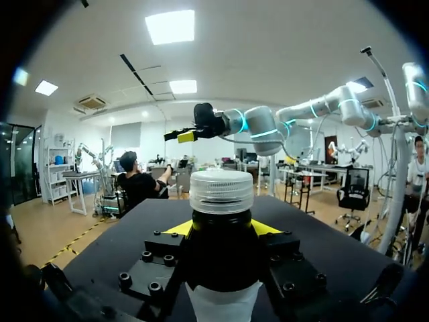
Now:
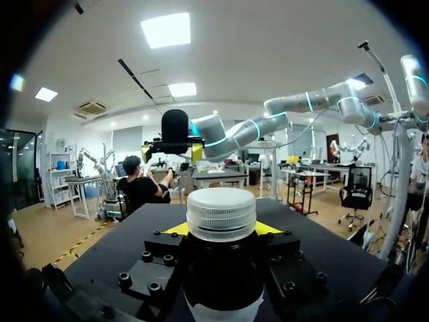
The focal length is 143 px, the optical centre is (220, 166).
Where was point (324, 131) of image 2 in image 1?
[323, 132]
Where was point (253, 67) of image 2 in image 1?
[254, 66]
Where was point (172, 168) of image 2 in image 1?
[171, 165]
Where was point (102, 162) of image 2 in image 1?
[101, 158]
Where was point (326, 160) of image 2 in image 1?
[323, 161]
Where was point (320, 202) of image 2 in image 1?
[317, 202]
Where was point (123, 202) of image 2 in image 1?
[120, 198]
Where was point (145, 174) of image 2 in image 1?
[144, 170]
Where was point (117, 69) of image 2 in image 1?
[118, 64]
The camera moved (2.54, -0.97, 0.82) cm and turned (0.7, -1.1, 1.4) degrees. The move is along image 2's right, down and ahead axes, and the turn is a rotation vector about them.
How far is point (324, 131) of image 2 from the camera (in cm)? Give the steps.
Match in image 1: (323, 132)
Lens distortion: too large to triangulate
Depth by eye ≈ 465.5 cm
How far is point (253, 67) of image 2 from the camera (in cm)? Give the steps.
Match in image 1: (254, 66)
Lens distortion: too large to triangulate
Depth by eye ≈ 189.6 cm
